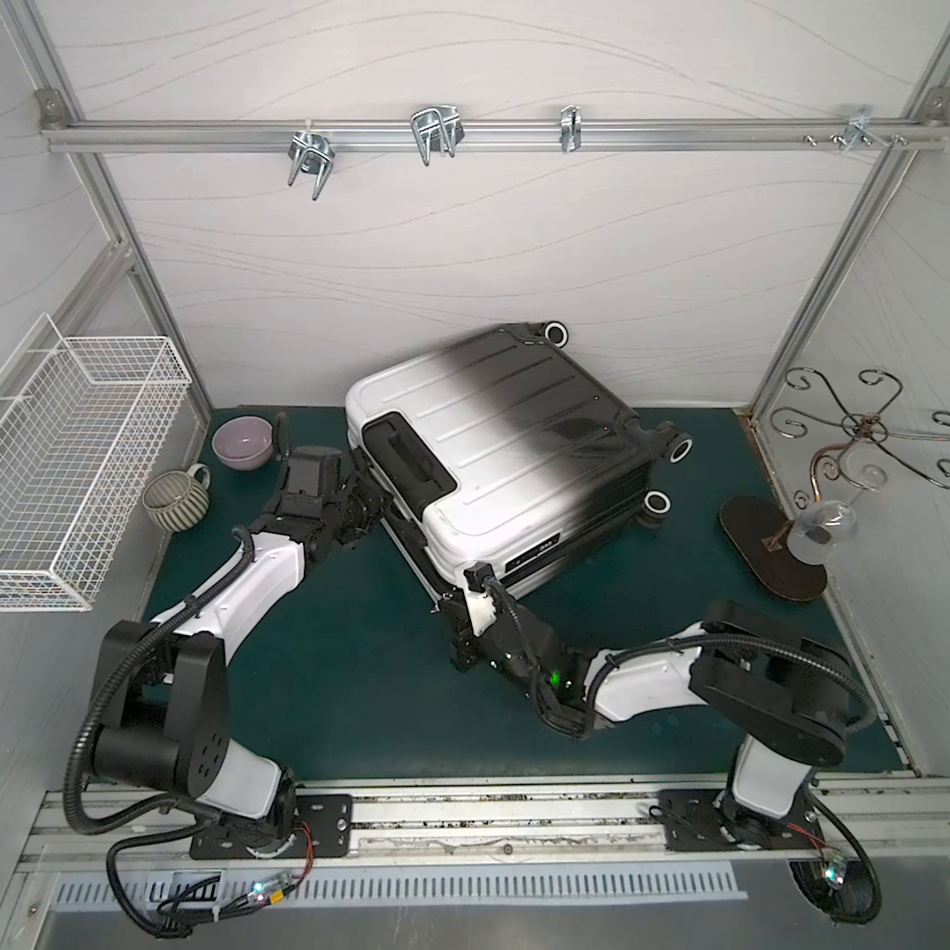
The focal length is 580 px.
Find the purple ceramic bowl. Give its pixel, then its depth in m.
(241, 442), 1.133 m
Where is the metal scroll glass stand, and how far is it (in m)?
(754, 538), 1.021 m
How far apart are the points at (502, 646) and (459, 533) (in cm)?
16.5
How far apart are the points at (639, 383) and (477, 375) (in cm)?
42.3
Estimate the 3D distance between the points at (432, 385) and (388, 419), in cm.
10.4
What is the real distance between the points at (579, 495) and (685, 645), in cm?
31.6
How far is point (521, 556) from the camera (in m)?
0.821
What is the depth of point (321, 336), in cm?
111.7
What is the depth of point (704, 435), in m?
0.928
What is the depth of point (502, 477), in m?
0.829
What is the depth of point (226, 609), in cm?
50.5
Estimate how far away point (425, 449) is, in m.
0.865
